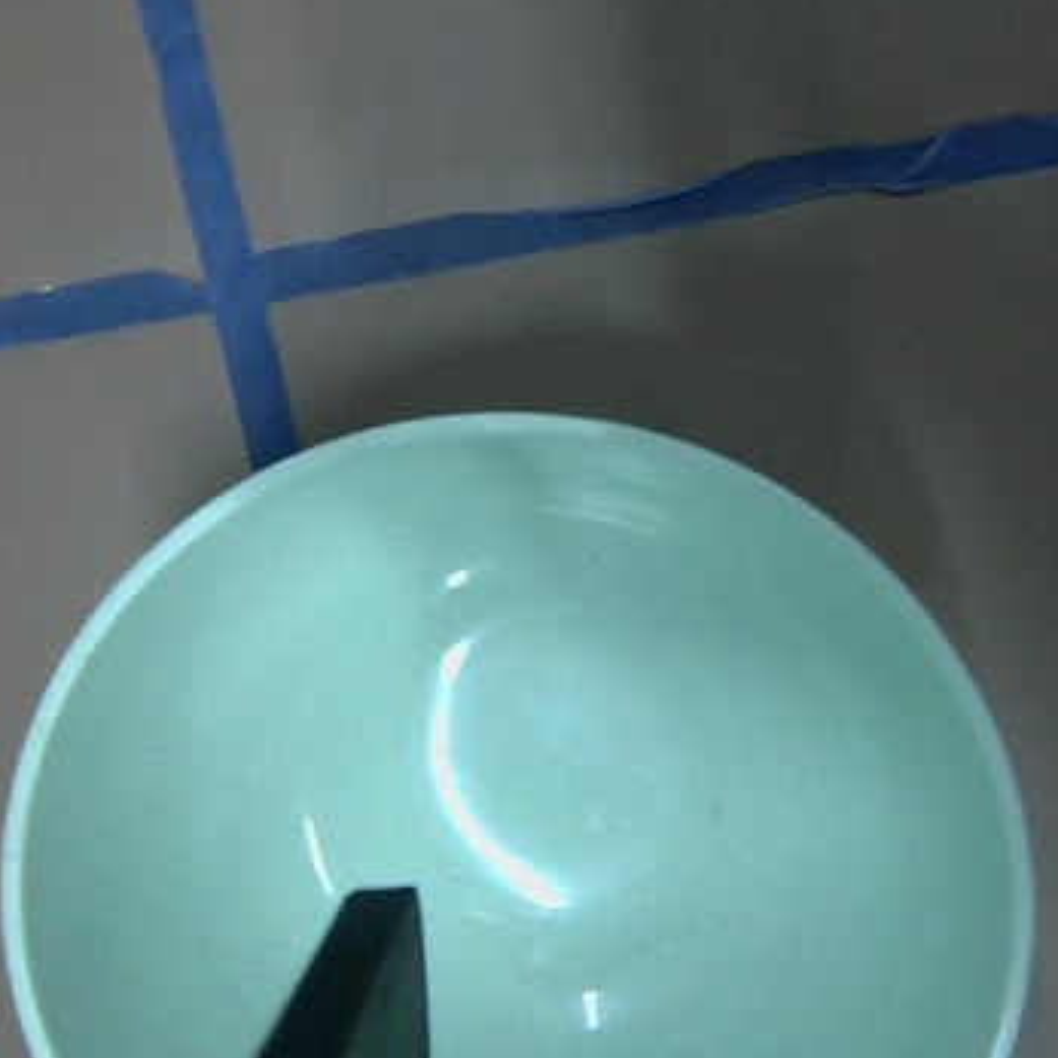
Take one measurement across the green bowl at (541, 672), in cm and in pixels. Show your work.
Real size ≈ 14.5 cm
Edges: (19, 772), (1007, 772)
Size in the image = 1007 − 19 = 988 px
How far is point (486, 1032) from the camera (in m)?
0.258
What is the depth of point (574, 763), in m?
0.263
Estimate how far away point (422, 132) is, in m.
0.260
